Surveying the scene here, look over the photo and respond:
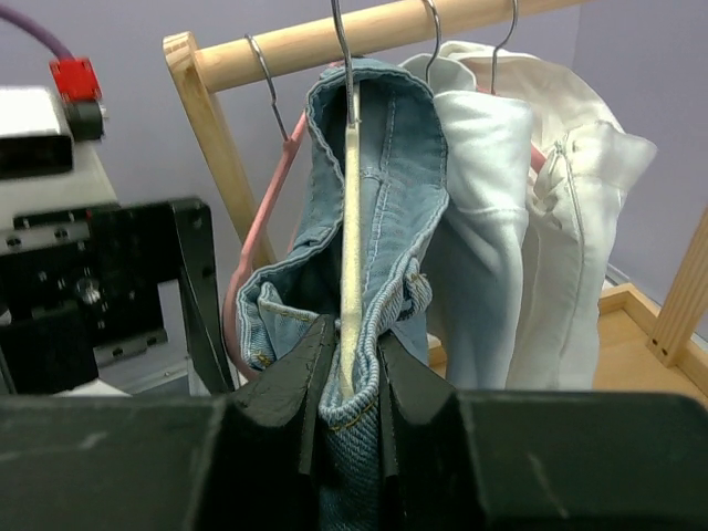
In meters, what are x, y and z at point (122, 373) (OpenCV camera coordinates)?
(-0.428, 0.204, 0.805)

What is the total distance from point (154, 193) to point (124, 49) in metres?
0.20

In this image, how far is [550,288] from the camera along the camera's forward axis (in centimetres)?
25.8

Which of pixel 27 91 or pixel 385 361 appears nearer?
pixel 385 361

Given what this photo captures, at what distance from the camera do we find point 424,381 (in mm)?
87

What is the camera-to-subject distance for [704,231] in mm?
525

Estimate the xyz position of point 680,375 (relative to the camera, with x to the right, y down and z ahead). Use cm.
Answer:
(49.6, 16.8, 64.9)

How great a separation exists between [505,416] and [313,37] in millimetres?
297

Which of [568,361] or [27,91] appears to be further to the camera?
[568,361]

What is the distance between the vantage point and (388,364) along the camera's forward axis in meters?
0.10

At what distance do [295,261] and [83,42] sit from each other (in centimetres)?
53.5

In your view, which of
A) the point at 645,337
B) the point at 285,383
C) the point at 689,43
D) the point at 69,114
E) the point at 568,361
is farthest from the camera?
the point at 645,337

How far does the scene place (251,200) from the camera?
0.34 meters

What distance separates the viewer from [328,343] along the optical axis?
0.12 meters

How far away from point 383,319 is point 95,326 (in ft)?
0.64

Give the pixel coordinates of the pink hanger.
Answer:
(257, 237)

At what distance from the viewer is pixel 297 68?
0.29 meters

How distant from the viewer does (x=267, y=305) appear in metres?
0.16
